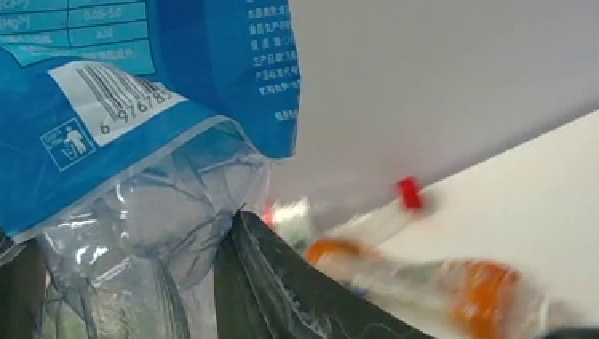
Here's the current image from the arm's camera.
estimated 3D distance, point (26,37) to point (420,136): 61.5 centimetres.
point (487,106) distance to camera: 68.9 centimetres.
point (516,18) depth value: 63.2 centimetres.
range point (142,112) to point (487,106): 61.1 centimetres.
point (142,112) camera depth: 11.2 centimetres.
